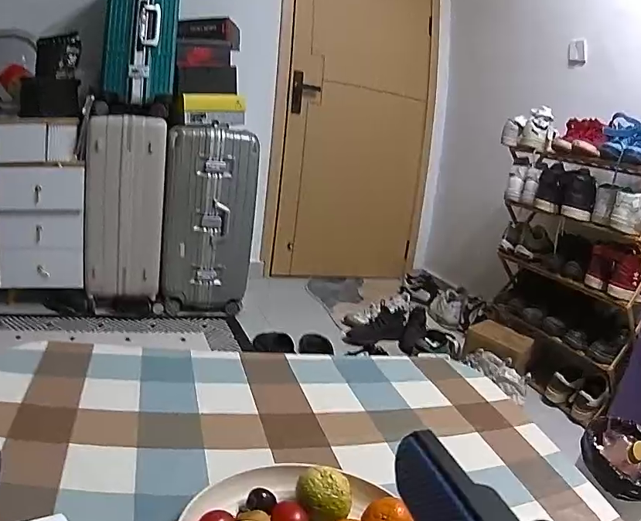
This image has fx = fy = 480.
Query: Is the checked table seen at (133, 411) in front of point (403, 39), as seen from the camera? Write 1 for yes and 0 for no.
Result: 1
Query: Along the viewing direction, how far away is point (349, 396)? Answer in a sentence.
Result: From the viewpoint of this photo, point (349, 396) is 57.9 centimeters away.
